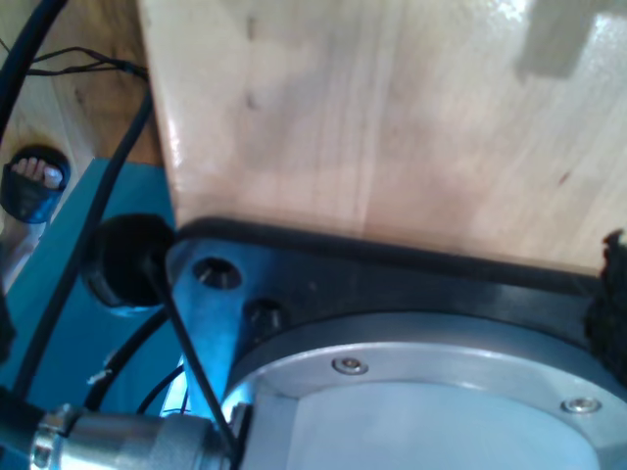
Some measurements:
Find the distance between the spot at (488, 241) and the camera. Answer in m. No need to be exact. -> Around 0.13 m.
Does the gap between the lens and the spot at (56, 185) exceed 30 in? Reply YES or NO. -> YES.
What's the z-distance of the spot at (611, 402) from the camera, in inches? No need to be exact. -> Around 5 in.
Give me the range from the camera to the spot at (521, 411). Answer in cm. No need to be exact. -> Around 14 cm.
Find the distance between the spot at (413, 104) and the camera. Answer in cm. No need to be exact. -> Around 11 cm.
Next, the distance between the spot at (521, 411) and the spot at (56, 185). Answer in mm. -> Around 1302 mm.
